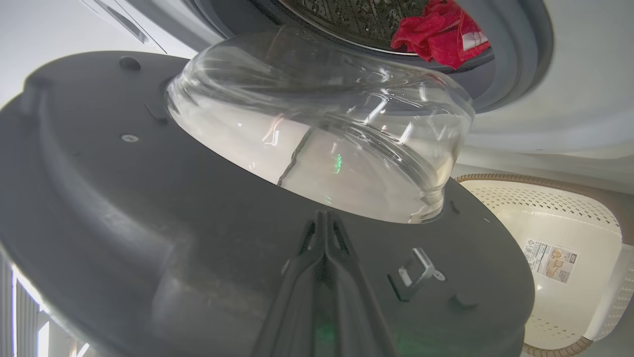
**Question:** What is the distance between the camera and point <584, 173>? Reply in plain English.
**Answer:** Roughly 29.2 centimeters.

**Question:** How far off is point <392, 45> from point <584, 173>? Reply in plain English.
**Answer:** Straight line: 30.7 centimeters.

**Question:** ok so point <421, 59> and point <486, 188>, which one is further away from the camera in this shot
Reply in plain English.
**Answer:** Point <486, 188> is further away.

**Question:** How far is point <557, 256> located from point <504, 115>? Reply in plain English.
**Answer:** roughly 31.8 centimeters

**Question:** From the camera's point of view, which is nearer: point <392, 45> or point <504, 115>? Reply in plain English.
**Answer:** point <504, 115>

